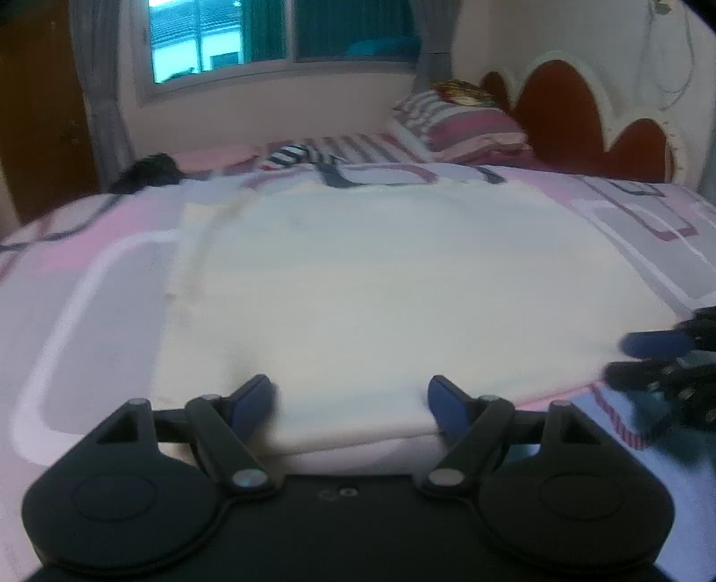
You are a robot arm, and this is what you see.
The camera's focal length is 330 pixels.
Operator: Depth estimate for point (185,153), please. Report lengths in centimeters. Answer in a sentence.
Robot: Measured from the camera, point (185,153) is 151.7 cm away.
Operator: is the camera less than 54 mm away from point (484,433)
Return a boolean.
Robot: false
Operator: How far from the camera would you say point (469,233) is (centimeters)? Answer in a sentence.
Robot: From the viewpoint of this photo, point (469,233) is 27.8 cm away.
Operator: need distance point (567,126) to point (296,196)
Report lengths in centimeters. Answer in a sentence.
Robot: A string stretched from point (567,126) to point (296,196) would measure 145.8 cm.
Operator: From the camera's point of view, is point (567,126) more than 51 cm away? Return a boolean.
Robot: true
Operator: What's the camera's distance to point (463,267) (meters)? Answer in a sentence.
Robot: In camera coordinates, point (463,267) has a depth of 0.237 m.
